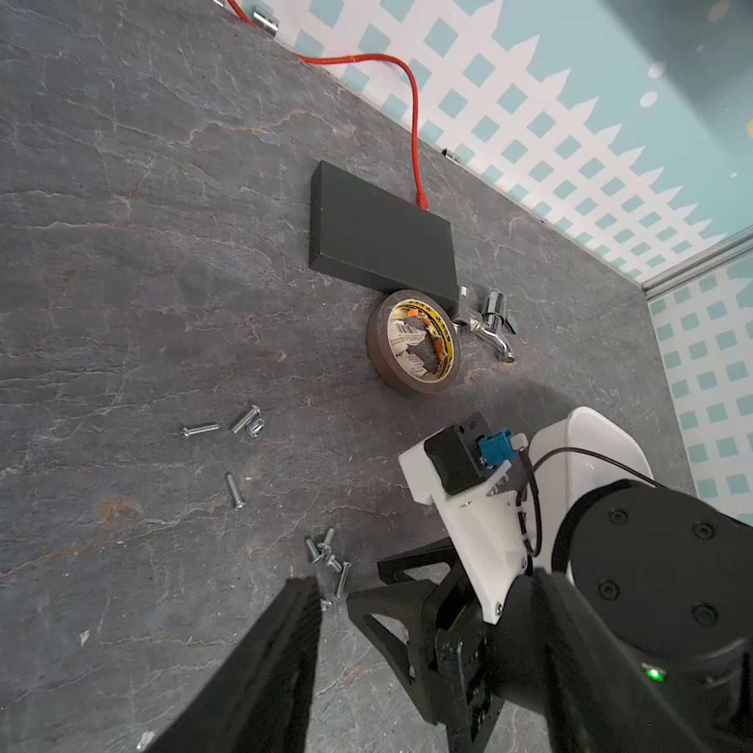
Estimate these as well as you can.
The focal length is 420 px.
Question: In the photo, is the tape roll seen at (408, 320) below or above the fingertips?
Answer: above

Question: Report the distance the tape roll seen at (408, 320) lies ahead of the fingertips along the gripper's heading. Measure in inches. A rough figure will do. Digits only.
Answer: 13

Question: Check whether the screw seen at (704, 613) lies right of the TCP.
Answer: yep

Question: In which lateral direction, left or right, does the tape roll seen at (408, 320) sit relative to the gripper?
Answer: left

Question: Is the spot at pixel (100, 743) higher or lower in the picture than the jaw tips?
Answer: lower

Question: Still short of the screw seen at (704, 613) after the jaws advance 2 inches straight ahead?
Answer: nope

